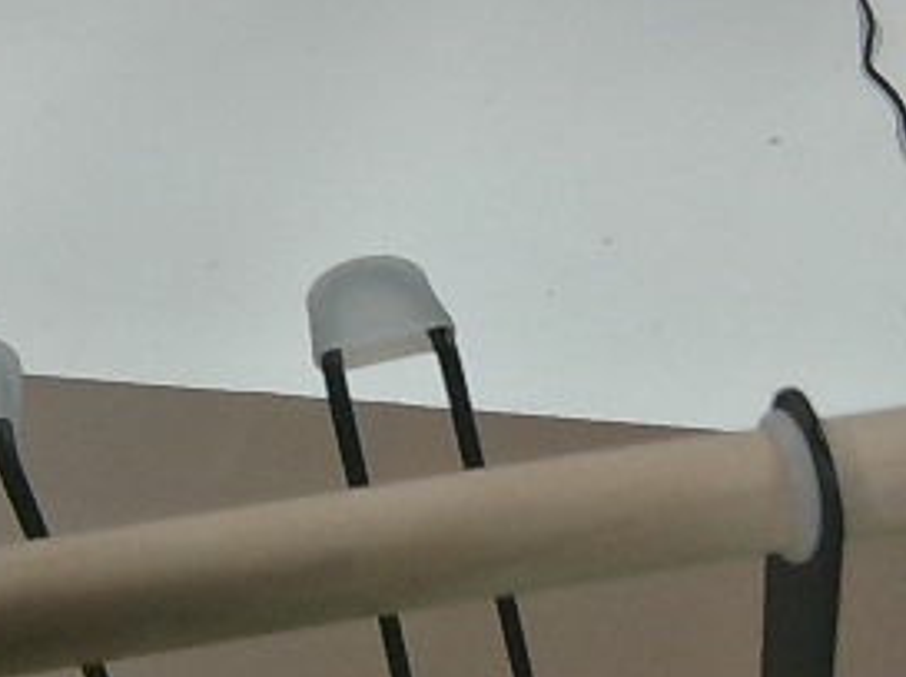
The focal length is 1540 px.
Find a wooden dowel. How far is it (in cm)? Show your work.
Pixel: (688, 499)
Edges: (97, 533), (117, 654)
Size in the image = √((117 - 97)² + (654 - 533)²) = 123 px
Real size ≈ 1.3 cm
Depth = focal length · real size / size in the image = 1540 · 1.3 / 123 = 16.3 cm
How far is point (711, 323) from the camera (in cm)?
63.0
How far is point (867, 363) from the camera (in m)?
0.604
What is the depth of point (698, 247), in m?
0.671
